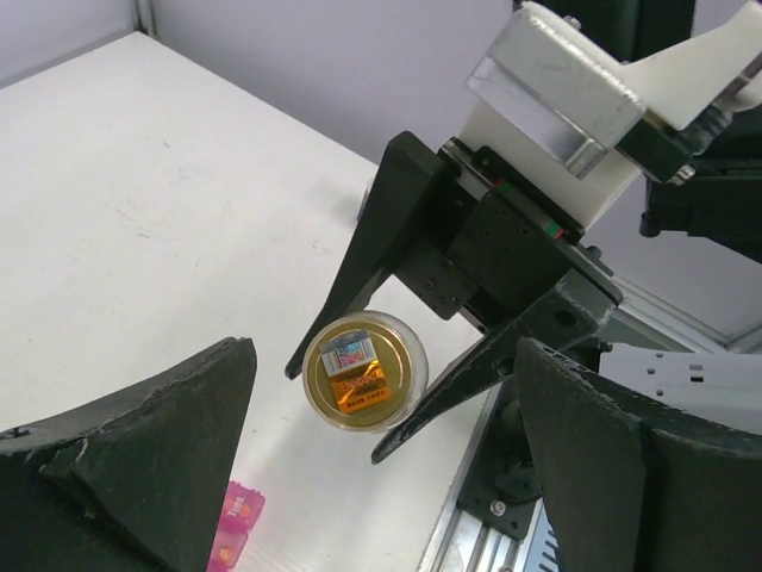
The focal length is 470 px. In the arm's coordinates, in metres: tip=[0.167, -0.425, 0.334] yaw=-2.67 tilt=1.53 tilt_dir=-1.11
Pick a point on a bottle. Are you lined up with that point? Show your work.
Bottle: at (363, 372)
Spot straight below the gripper: (371, 367)
Gap right in the image ≈ -0.002 m
Gap up in the image ≈ -0.001 m
Image right, in the arm's axes = (cos(yaw), sin(yaw)) = (cos(-2.67), sin(-2.67)) = (-0.891, -0.454)
Image up, in the arm's axes = (-sin(yaw), cos(yaw)) = (0.454, -0.891)
Move = gap right * image right + gap up * image up = -0.002 * (-0.891, -0.454) + (-0.001) * (0.454, -0.891) = (0.001, 0.002) m
New position = tip + move = (0.167, -0.425) + (0.001, 0.002) = (0.168, -0.423) m
Distance to move = sqrt(0.001^2 + 0.002^2) = 0.002 m
Lined up (within 0.02 m)? 0.002 < 0.02, so yes
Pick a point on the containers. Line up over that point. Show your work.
Containers: at (232, 524)
Spot straight below the gripper: (371, 367)
Gap right in the image ≈ -0.043 m
Gap up in the image ≈ -0.004 m
Image right, in the arm's axes = (cos(yaw), sin(yaw)) = (cos(-2.67), sin(-2.67)) = (-0.891, -0.454)
Image up, in the arm's axes = (-sin(yaw), cos(yaw)) = (0.454, -0.891)
Move = gap right * image right + gap up * image up = -0.043 * (-0.891, -0.454) + (-0.004) * (0.454, -0.891) = (0.036, 0.023) m
New position = tip + move = (0.167, -0.425) + (0.036, 0.023) = (0.203, -0.402) m
Distance to move = sqrt(0.036^2 + 0.023^2) = 0.043 m
Lined up already (within 0.02 m)? 0.043 >= 0.02, so no
